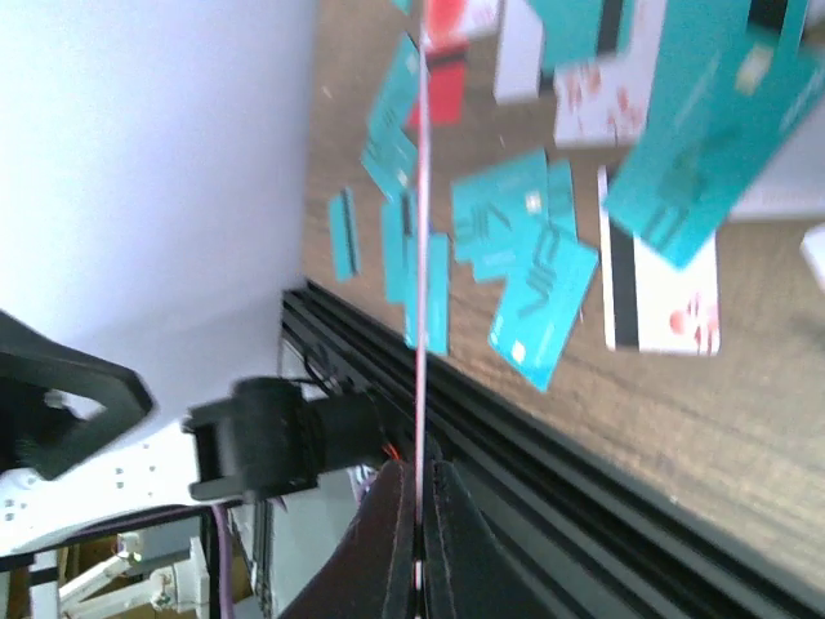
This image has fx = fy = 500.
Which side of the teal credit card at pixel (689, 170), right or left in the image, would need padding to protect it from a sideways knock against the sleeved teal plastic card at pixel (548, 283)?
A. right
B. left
B
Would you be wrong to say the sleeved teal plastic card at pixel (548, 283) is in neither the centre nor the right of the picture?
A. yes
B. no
A
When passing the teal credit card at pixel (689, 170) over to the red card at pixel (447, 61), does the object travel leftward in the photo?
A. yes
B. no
A
